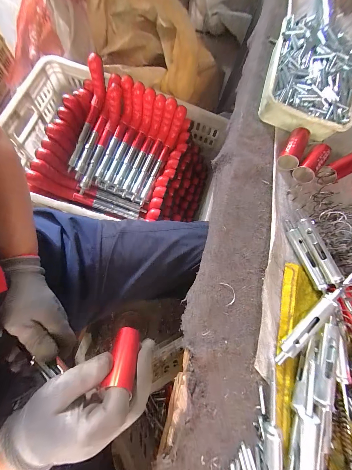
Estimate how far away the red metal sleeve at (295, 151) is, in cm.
30.1
